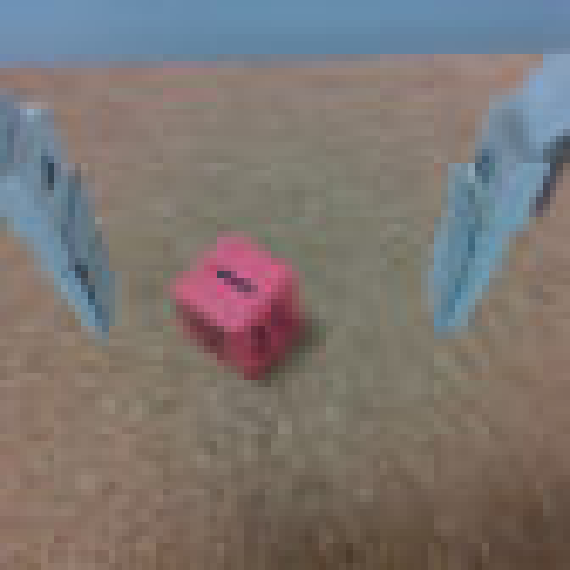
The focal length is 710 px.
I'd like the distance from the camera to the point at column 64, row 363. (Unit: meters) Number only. 0.300
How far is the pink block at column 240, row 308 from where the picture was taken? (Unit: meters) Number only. 0.263
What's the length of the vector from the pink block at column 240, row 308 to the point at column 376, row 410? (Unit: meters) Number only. 0.066
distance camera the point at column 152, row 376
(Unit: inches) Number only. 11.5
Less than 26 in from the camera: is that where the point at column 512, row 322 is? yes
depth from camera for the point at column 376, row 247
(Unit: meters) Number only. 0.319
